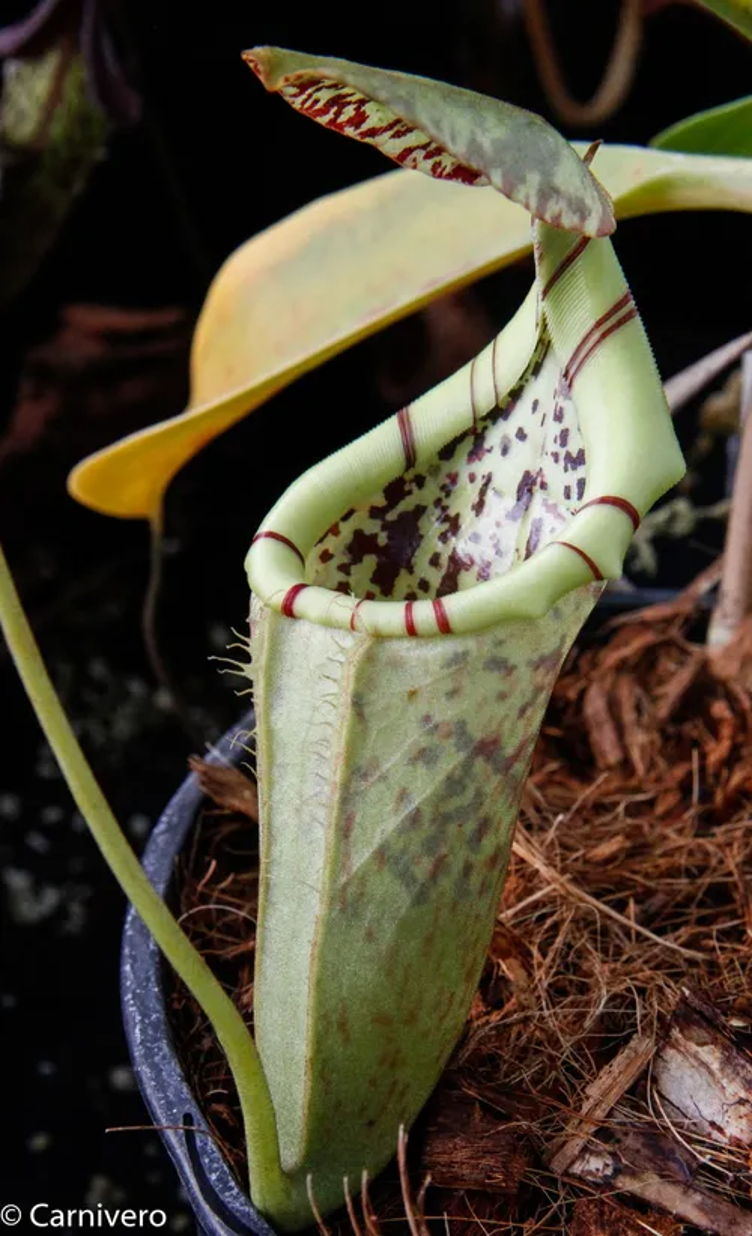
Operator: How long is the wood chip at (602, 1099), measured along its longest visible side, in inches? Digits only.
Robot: 0.8
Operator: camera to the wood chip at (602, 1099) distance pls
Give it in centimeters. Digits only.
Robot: 21.0
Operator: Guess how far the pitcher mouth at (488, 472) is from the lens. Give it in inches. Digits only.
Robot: 8.1
